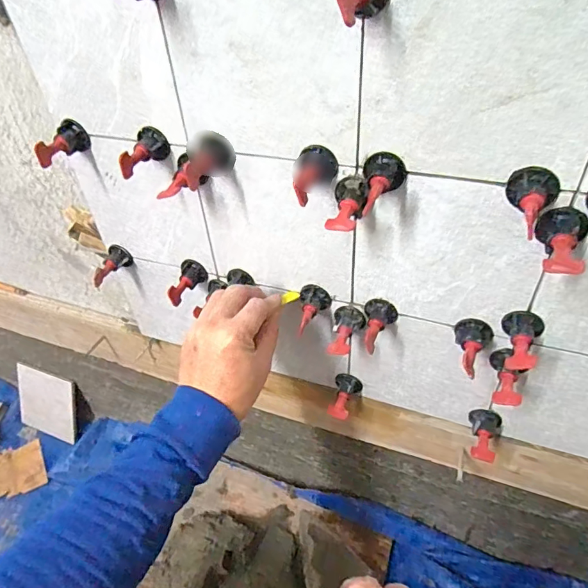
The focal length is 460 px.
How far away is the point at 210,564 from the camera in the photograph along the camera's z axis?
71.8cm

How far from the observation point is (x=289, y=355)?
55.3 cm

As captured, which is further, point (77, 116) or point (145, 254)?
point (145, 254)

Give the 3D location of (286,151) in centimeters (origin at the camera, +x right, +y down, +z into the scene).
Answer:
(-0.6, -11.5, 36.4)

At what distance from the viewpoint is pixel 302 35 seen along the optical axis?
0.993ft

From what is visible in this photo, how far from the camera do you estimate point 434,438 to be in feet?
1.849

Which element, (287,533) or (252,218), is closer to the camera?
(252,218)

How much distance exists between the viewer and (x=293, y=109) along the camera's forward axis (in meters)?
0.338

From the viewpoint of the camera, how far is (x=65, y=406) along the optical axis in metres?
0.941

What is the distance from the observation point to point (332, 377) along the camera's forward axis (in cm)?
54.5

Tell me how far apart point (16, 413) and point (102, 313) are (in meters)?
0.511

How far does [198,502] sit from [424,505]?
39.3 cm

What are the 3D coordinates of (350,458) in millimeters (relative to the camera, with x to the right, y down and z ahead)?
(87, 257, 723)

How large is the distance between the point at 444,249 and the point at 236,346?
18.8 centimetres

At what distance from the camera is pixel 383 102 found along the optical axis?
313 mm

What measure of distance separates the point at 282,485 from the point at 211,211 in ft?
1.820

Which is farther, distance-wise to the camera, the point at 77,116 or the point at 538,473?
the point at 538,473

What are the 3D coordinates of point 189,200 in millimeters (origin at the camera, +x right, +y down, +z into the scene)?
(-102, -91, 441)

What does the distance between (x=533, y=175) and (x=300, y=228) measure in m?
0.189

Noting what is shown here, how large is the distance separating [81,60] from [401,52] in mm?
266

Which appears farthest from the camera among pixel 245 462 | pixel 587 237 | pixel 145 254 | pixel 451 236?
pixel 245 462

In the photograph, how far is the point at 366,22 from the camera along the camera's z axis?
28.4 cm

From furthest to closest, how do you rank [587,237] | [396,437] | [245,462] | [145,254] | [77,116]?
[245,462] → [396,437] → [145,254] → [77,116] → [587,237]
